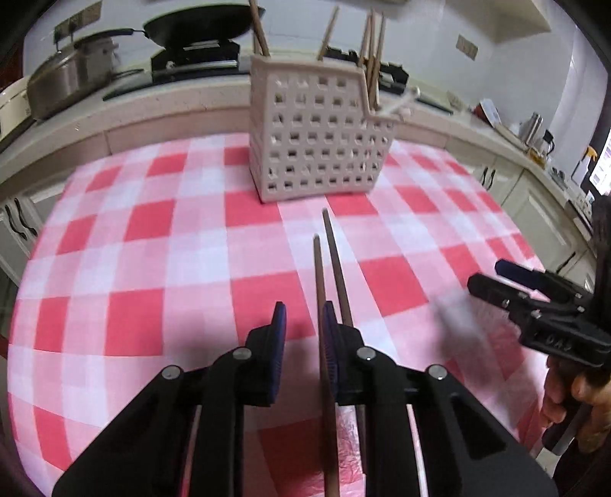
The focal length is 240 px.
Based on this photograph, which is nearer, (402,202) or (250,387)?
(250,387)

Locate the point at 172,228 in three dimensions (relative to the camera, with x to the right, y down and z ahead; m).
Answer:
(-0.131, -0.023, 0.206)

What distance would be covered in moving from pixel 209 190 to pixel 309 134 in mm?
132

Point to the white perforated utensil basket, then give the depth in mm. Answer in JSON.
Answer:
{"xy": [316, 141], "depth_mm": 201}

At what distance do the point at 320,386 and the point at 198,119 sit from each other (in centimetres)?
38.8

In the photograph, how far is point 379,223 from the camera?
0.252 meters

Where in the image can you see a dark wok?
[199, 23]

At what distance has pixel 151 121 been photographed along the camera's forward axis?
10.76 inches

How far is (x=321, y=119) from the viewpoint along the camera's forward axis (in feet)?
0.602

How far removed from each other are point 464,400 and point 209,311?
165 mm

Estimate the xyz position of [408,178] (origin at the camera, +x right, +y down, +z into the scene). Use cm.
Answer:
(16.5, -11.5, 33.5)

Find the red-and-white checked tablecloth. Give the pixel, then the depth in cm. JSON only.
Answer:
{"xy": [152, 229], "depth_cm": 20.2}

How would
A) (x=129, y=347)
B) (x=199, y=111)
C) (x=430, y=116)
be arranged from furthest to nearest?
(x=430, y=116), (x=199, y=111), (x=129, y=347)

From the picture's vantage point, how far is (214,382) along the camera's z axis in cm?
6.0

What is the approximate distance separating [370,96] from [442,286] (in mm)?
226

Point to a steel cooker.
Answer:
(72,80)

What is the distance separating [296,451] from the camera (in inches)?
4.28

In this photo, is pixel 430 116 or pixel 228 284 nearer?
pixel 228 284

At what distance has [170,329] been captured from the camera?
0.147 meters

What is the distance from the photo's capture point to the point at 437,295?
201mm

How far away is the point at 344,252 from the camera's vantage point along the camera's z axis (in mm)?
217
